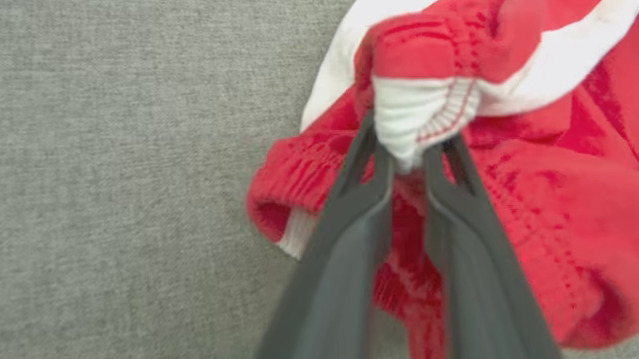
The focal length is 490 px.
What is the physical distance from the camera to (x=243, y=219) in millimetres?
153

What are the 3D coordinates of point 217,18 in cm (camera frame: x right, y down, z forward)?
(-3.7, -5.9, 17.7)

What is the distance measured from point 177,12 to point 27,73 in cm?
5.0

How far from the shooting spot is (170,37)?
6.63 inches

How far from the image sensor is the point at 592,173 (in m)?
0.110

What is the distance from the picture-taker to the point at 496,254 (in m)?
0.068

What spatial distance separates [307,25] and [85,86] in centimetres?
7.9

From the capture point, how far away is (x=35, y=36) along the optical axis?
0.156m

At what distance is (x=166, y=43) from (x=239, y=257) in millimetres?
76

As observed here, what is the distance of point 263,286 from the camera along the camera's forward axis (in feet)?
0.484

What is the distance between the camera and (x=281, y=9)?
0.611 feet

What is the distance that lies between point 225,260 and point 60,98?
68 millimetres

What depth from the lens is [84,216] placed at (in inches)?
5.58

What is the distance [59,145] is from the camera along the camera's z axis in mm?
147

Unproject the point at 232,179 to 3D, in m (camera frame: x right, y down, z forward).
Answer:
(-0.026, -0.001, 0.156)

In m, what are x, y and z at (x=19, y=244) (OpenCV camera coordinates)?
(-0.074, 0.015, 0.136)

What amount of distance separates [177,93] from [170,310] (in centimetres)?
6.6
